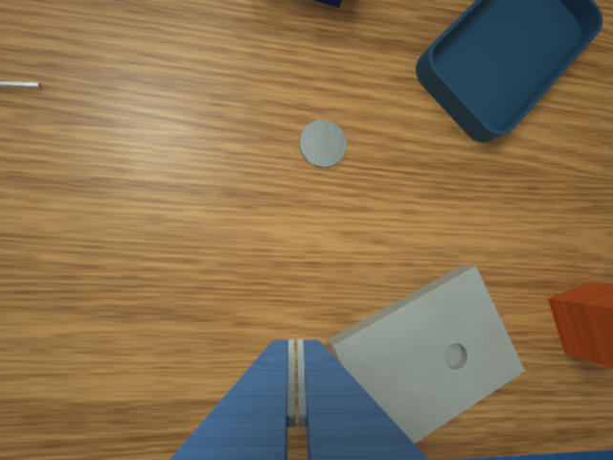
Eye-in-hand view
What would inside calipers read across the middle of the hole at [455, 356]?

approximately 1.3 centimetres

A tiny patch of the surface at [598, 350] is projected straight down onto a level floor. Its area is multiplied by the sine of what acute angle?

approximately 0°

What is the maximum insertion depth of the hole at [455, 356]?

approximately 0.4 centimetres

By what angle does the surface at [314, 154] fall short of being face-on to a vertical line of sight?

approximately 0°

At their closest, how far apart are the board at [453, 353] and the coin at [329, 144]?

approximately 8.0 centimetres

